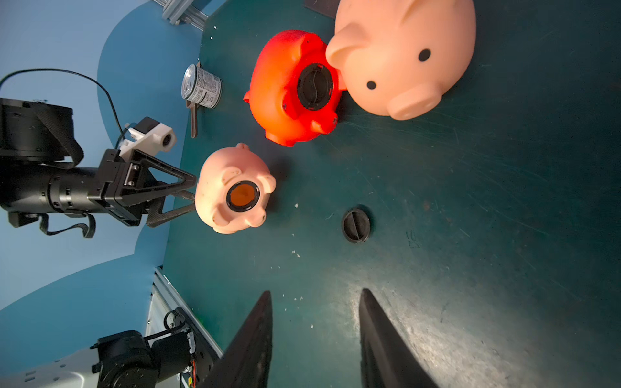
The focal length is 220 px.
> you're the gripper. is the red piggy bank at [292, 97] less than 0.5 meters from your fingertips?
Yes
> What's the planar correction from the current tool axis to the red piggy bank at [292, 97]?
Left by 0.021 meters and up by 0.061 meters
